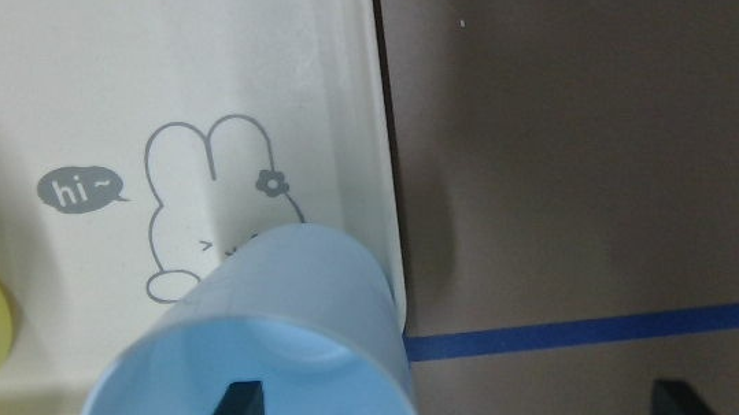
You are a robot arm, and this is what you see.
<question>How much should the claw move across and up or down to aim at the cup at pixel (296,312)? In cm, please. Roughly is fine. Don't use digits.</question>
<answer>left by four centimetres / up by three centimetres</answer>
<question>Give me the depth of the cup at pixel (296,312). In cm, please. Roughly is fine. Don't use digits.</question>
<answer>fourteen centimetres</answer>
